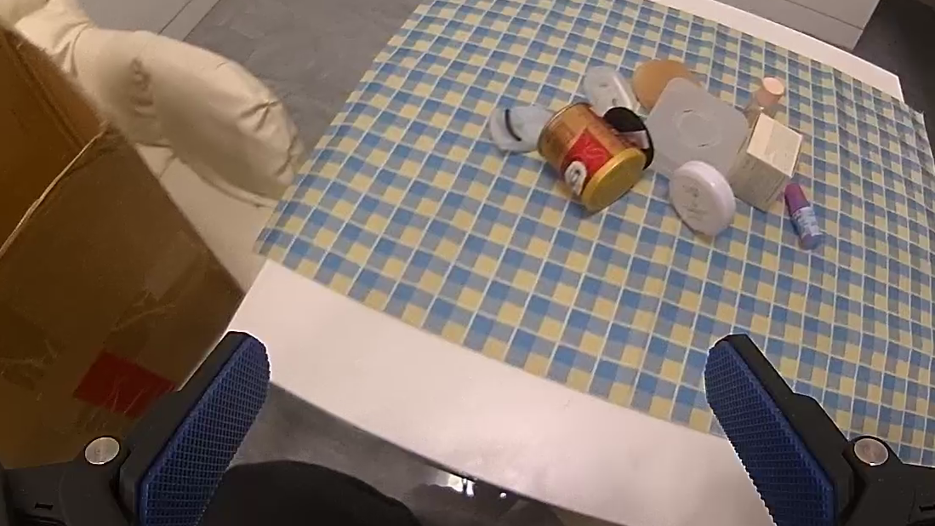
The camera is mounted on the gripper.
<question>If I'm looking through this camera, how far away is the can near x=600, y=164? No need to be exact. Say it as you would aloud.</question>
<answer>Three hundred forty-eight millimetres.</answer>
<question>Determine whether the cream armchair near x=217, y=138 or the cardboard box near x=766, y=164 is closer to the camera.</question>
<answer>The cardboard box.</answer>
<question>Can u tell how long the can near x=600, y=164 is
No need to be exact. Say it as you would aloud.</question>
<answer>Seventy-seven millimetres.</answer>
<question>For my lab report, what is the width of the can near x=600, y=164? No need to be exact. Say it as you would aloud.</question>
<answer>Forty-nine millimetres.</answer>
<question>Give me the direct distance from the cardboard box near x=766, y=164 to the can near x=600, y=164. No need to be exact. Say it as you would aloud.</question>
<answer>One hundred thirty-two millimetres.</answer>
